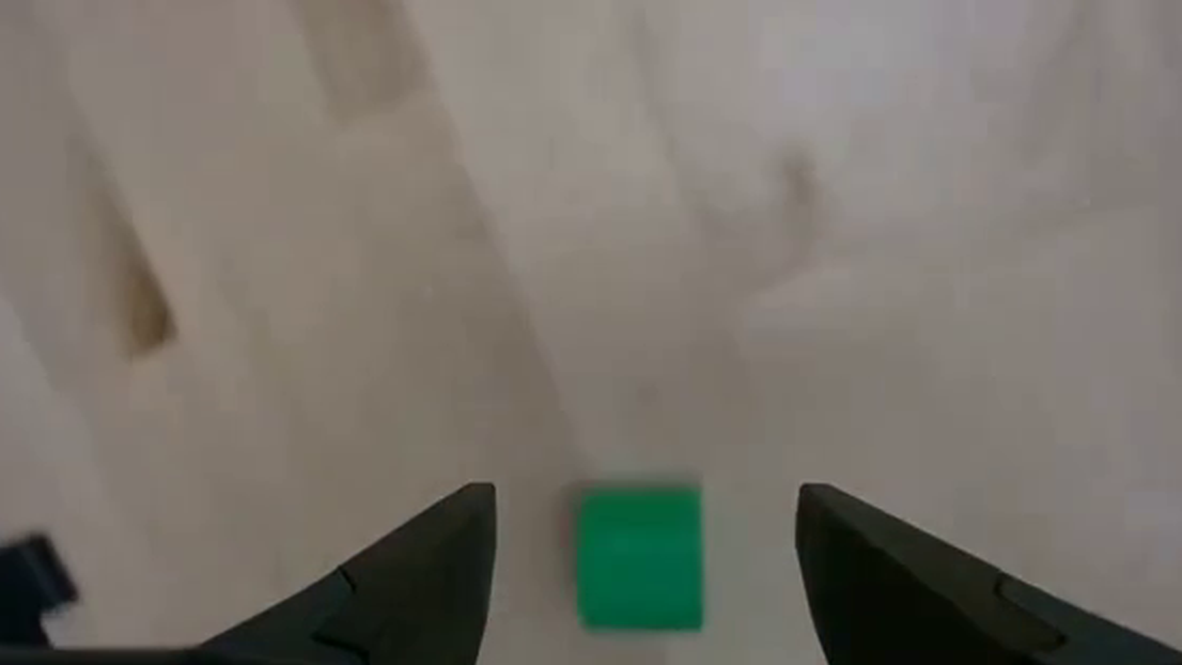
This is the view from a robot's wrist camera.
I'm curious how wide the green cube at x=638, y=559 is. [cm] 3.1 centimeters
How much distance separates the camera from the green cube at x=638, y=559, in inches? 6.6 inches
